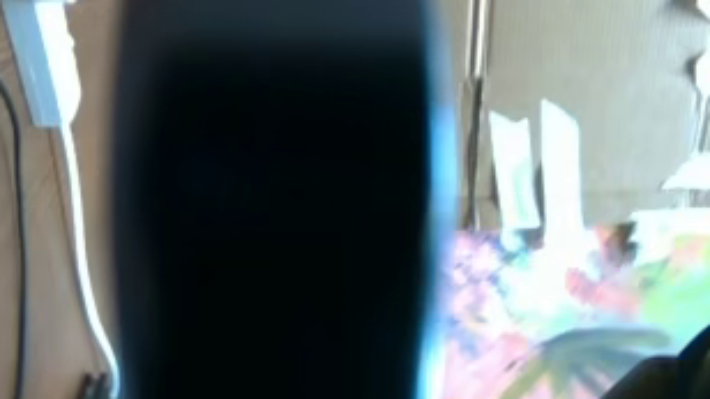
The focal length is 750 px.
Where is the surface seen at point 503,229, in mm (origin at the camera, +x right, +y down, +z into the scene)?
(211, 43, 1117)

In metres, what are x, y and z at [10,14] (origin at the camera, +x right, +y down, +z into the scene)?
(-0.229, -0.123, 0.472)

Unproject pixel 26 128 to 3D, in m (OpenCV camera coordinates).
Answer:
(-0.232, -0.050, 0.506)

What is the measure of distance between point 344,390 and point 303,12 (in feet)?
0.081

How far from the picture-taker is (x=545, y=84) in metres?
1.018

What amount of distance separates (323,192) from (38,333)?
538 millimetres

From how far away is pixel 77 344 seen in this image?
2.006ft

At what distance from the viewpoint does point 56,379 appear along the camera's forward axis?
1.838 ft

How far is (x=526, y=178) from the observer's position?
108.1 centimetres

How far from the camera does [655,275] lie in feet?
3.856

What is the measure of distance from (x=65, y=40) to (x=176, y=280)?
53.5 centimetres

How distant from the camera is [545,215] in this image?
1110 millimetres

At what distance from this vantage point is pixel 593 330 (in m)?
1.213

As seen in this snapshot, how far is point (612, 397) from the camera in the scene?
28.8 cm

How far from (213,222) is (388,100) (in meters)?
0.013

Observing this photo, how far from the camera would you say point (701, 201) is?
1.124 m
